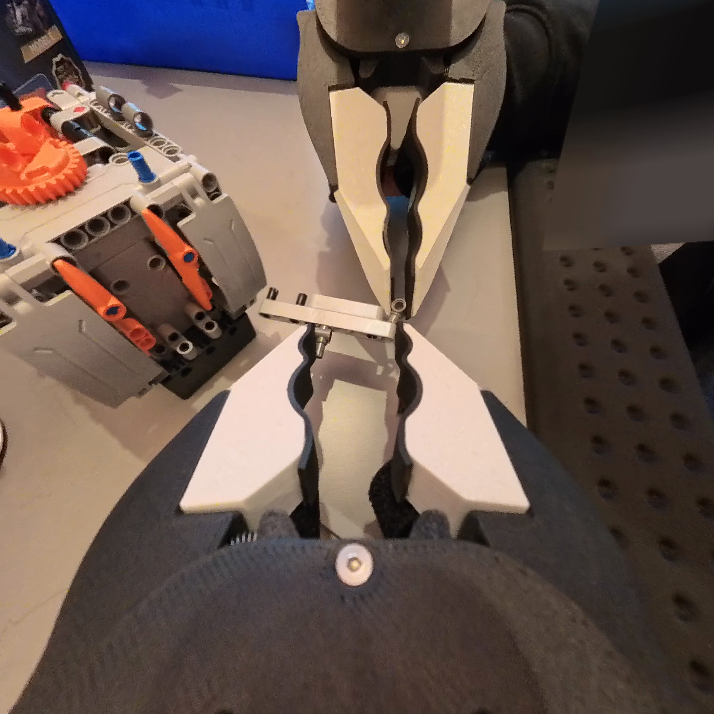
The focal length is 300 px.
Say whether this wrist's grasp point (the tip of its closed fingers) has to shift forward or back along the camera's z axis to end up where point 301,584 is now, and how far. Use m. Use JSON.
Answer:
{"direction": "back", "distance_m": 0.105}

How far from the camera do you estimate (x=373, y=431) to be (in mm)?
172

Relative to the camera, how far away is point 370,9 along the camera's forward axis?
12.4 centimetres

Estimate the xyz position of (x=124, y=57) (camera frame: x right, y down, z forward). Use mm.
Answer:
(-243, -313, 312)

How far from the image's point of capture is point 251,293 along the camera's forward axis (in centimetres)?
15.9

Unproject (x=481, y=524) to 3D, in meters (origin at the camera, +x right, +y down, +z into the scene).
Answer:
(0.024, 0.033, 0.058)

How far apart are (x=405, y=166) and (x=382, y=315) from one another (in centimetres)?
8.0

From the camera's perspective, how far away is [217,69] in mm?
320

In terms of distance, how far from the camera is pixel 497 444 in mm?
75

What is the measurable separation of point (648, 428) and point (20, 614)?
0.31m

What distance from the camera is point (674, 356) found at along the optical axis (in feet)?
0.60

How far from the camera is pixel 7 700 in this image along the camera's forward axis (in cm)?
11.6

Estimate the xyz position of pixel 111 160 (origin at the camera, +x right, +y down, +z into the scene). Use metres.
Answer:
(-0.091, -0.073, 0.112)

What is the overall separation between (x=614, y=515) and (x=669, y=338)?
0.12 meters

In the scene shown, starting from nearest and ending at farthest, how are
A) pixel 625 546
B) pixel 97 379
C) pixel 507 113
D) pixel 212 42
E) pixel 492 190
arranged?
1. pixel 97 379
2. pixel 625 546
3. pixel 507 113
4. pixel 492 190
5. pixel 212 42

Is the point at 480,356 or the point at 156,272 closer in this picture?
the point at 156,272

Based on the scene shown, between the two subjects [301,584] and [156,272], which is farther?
[156,272]

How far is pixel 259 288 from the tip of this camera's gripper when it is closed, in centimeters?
5.8

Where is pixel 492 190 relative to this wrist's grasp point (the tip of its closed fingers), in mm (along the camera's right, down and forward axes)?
(123, -136, 120)

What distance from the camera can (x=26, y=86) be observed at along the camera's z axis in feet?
0.78

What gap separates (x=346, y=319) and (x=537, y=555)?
11.6cm

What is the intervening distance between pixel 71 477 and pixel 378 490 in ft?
0.51

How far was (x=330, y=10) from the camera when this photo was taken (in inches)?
4.90

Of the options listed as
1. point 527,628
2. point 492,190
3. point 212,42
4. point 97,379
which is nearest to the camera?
point 527,628

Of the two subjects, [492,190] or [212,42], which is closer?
[492,190]

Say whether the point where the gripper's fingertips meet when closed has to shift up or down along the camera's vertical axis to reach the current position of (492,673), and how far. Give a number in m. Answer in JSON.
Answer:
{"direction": "down", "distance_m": 0.056}

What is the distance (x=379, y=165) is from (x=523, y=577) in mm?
152
